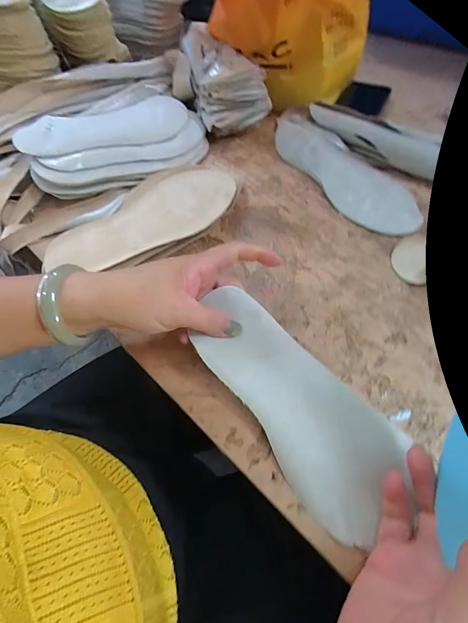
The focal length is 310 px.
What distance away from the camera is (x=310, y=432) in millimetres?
245

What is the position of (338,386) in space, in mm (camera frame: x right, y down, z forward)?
(87, 62, 257)

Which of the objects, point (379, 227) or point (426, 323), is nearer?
point (426, 323)

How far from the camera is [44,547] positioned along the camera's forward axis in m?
0.20

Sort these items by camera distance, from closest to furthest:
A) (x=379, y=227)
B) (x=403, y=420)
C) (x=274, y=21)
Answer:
1. (x=403, y=420)
2. (x=379, y=227)
3. (x=274, y=21)

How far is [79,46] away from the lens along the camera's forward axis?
496mm

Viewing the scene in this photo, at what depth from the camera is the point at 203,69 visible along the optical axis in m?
0.48

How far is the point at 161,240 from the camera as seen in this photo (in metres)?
0.35

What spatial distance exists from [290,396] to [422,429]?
11.1 cm

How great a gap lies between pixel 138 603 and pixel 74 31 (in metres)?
0.70

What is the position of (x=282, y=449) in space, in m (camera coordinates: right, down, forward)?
(0.038, 0.108, 0.243)

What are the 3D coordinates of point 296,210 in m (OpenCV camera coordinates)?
(0.082, -0.131, 0.404)

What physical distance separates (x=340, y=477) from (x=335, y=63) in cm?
54.1

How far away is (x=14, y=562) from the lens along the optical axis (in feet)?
0.51

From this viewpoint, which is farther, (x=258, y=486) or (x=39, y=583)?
(x=258, y=486)

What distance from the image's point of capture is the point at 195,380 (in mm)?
280

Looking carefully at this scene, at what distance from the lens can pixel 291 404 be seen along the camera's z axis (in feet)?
0.83

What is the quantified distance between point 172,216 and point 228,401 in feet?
0.75

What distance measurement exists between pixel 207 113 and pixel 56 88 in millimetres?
236

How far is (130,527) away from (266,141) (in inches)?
20.53

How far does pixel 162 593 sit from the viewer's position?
236 mm

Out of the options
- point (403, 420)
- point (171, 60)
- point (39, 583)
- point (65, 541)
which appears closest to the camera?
point (39, 583)
